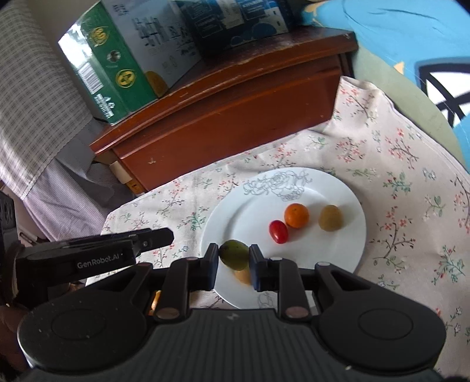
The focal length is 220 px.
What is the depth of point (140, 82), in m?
0.27
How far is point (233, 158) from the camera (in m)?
0.38
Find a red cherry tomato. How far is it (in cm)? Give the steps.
Location: (278, 230)
Endpoints: (274, 220), (282, 243)
Size in the image = sqrt((282 - 274)^2 + (243 - 220)^2) = 24 px
Actual size ≈ 2.8 cm
Distance from the camera = focal length * actual size / size in the image = 220 * 2.8 / 24 = 25.7 cm
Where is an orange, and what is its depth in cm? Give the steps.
Location: (296, 214)
Endpoints: (284, 215), (309, 215)
Size in the image = 309 - 284 = 25 px
Actual size ≈ 2.9 cm
Distance from the camera = focal length * actual size / size in the image = 220 * 2.9 / 25 = 25.5 cm
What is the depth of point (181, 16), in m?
0.40
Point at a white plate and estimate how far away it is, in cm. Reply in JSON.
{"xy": [243, 215], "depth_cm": 29.7}
